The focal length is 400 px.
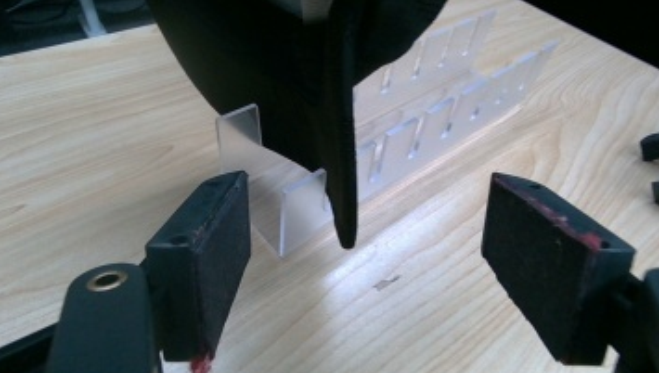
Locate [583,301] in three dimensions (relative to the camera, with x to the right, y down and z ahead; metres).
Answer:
(0.043, 0.019, 0.067)

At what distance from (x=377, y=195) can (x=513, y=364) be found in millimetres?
134

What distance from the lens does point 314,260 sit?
252mm

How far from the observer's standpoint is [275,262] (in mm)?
248

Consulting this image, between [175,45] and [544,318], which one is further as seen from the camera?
[175,45]

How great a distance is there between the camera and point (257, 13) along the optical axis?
7.74 inches

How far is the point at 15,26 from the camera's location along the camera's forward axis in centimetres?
139.3

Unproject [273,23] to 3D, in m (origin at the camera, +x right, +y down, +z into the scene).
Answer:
(-0.027, -0.080, 0.194)

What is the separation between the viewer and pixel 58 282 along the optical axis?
8.75 inches

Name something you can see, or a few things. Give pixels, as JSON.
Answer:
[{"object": "clear rack", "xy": [416, 130]}]

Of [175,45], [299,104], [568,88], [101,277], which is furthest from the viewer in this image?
[568,88]

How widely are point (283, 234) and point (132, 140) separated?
0.150 meters

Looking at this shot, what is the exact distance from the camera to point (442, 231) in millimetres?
279

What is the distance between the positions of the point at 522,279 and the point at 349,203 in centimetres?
7.6

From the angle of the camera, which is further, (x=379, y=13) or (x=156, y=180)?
(x=156, y=180)

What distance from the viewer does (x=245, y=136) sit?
25.0 cm

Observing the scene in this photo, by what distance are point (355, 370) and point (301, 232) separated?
0.082 meters

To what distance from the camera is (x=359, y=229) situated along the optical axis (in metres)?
0.271
